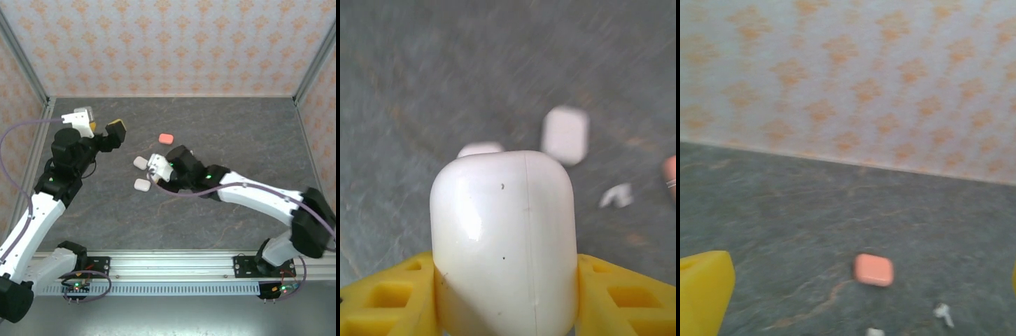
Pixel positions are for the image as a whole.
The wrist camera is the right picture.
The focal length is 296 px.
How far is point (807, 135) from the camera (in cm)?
59.7
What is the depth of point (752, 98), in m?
0.518
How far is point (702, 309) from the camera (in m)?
0.079
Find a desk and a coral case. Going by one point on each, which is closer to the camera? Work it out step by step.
Desk: pixel (782, 201), depth: about 49.8 cm
Coral case: pixel (873, 269), depth: about 44.0 cm
Comparison: 44.0 < 49.8
Answer: coral case
